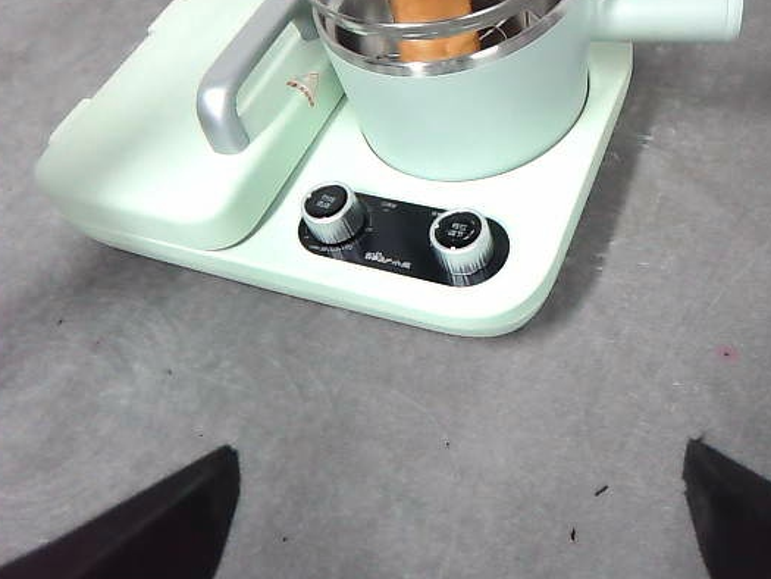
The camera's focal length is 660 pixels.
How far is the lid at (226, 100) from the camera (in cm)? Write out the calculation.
True span ≈ 18.3 cm
Edge pixels: (107, 230), (296, 25)
Apparent span = √((296 - 107)² + (230 - 25)²) = 279 px
Distance = focal length × true span / apparent span = 660 × 18.3 / 279 = 43.3 cm
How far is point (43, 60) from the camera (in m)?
0.681
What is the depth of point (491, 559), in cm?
33.7
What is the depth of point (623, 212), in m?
0.439
